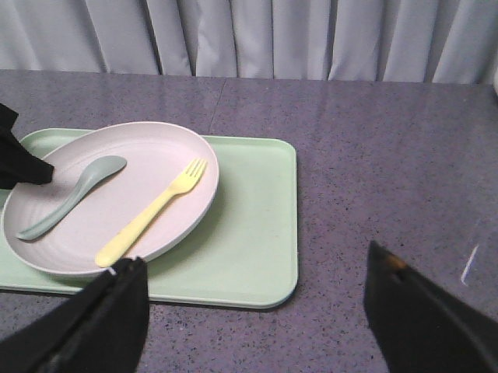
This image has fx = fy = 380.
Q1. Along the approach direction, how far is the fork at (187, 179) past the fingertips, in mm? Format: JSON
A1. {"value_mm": 340}

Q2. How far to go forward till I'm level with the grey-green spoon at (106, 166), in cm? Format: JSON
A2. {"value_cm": 35.1}

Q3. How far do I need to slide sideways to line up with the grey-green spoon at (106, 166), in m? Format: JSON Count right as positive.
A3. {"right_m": -0.179}

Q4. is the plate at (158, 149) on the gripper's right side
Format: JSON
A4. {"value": false}

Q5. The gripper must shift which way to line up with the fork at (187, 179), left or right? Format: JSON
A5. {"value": "left"}

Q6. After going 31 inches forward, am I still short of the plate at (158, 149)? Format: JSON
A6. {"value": false}

